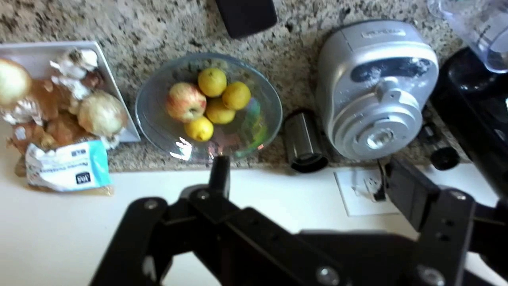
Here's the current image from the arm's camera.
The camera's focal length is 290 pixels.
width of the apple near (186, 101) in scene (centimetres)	8.3
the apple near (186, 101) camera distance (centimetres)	60.0
